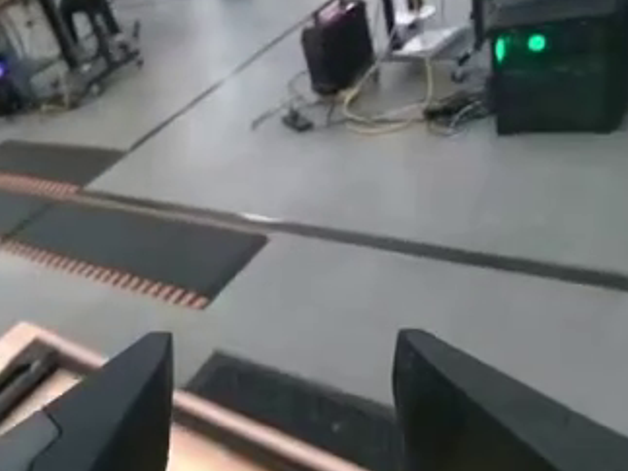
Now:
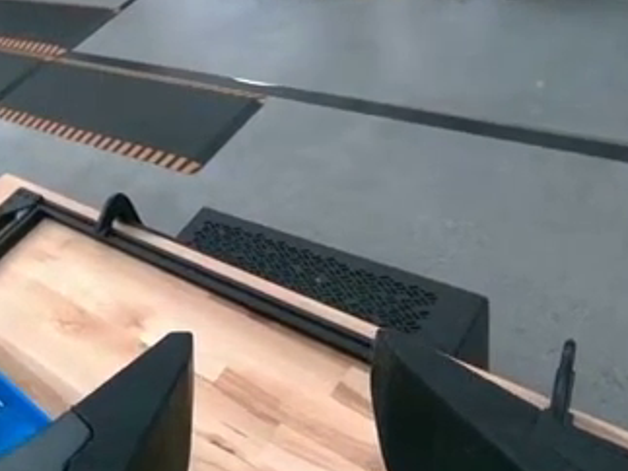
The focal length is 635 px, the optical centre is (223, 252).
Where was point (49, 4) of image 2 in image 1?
[63, 146]
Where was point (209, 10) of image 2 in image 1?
[214, 151]
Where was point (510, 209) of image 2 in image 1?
[522, 342]
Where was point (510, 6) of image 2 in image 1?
[501, 144]
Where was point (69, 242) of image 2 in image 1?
hidden
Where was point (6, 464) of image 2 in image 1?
on the gripper
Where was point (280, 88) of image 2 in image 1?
[287, 223]
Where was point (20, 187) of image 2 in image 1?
[36, 337]
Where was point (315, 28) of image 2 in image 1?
[317, 166]
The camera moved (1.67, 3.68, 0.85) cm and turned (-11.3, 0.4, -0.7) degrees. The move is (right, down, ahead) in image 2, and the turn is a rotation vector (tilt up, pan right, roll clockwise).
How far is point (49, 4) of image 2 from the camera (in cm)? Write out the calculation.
Same point in image 1: (63, 146)
Lens distortion: small
With the camera's turn undone = (63, 146) rotated by (11.3, -0.4, 0.7) degrees = (51, 9)
Parallax in y = 9 - 4 = 5 px, too small to triangulate
Depth by eye: about 444.5 cm
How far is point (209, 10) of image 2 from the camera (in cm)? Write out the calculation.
Same point in image 1: (214, 151)
Lens distortion: small
With the camera's turn undone = (214, 151) rotated by (11.3, -0.4, 0.7) degrees = (211, 16)
Parallax in y = 16 - 10 = 6 px, too small to triangulate
Depth by eye: about 359.3 cm
